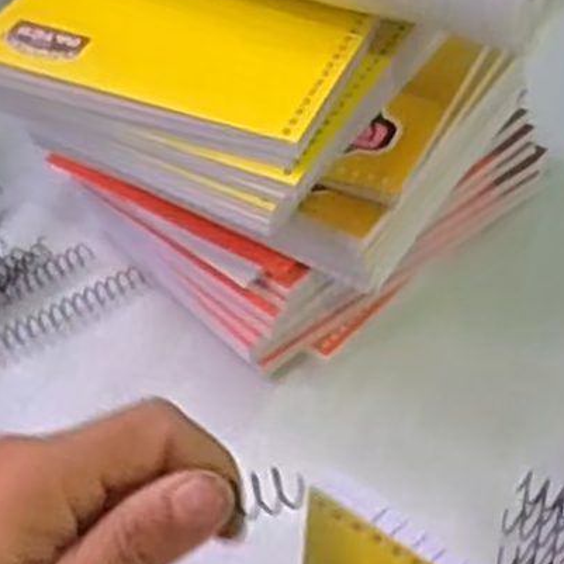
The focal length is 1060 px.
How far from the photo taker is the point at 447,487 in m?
0.448

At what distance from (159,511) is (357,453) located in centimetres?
20.7

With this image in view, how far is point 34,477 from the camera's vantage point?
26.7 cm

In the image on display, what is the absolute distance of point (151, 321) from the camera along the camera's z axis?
527 mm

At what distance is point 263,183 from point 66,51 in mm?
100

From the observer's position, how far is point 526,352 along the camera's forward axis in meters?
0.496

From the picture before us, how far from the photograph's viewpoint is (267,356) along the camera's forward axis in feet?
1.607

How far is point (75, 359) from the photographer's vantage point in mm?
515

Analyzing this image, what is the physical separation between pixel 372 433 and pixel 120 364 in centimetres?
12.7

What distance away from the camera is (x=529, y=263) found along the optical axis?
54.0 centimetres

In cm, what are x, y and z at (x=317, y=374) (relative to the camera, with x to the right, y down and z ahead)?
(1.6, 4.4, 49.8)

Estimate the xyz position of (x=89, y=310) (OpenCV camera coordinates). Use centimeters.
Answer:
(-9.7, 1.4, 53.4)

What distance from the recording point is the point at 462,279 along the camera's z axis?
53.2 cm

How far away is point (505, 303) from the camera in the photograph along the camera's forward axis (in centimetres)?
51.8

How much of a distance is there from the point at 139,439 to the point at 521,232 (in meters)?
0.325

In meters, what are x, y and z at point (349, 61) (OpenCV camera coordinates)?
(0.026, -0.087, 0.418)
